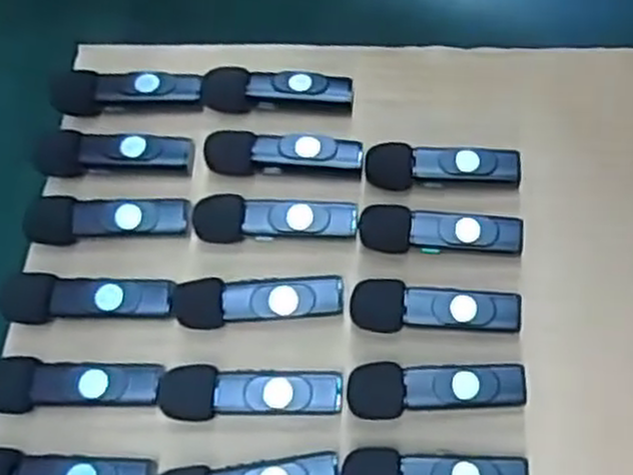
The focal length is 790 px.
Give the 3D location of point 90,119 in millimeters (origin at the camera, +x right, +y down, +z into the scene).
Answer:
(-97, -52, 358)

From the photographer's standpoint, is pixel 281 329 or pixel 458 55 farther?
pixel 458 55

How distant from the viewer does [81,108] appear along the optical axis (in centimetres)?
35.5

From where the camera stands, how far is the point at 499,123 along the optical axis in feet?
1.115

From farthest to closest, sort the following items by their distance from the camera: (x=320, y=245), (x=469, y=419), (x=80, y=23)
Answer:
(x=80, y=23) → (x=320, y=245) → (x=469, y=419)

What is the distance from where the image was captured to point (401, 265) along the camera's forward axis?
321 mm

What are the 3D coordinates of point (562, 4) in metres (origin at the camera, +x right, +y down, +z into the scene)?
(0.136, -0.129, 0.412)

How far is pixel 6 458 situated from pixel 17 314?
5.3 cm

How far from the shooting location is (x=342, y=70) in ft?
1.165

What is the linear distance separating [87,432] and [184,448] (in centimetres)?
3.7

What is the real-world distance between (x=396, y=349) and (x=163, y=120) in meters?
0.144

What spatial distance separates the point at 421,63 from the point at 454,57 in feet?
0.051

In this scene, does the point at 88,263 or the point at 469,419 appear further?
the point at 88,263

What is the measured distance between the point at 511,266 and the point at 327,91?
0.356 feet

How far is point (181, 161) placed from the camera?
1.114 feet

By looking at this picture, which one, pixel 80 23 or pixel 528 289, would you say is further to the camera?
pixel 80 23

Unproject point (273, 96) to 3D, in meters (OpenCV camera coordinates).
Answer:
(-0.018, -0.061, 0.340)

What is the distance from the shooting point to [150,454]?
12.16 inches

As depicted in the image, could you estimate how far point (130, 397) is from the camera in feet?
1.001

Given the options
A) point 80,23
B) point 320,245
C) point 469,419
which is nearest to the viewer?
point 469,419

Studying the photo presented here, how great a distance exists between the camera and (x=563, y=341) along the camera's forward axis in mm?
298

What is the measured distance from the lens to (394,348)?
0.309m
